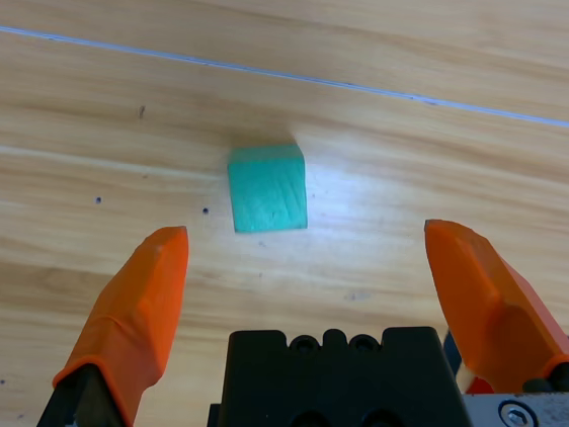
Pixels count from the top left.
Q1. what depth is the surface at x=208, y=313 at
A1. around 11.1 inches

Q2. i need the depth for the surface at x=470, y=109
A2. around 9.6 inches

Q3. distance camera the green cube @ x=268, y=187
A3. around 8.3 inches

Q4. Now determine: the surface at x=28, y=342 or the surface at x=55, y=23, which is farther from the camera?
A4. the surface at x=28, y=342

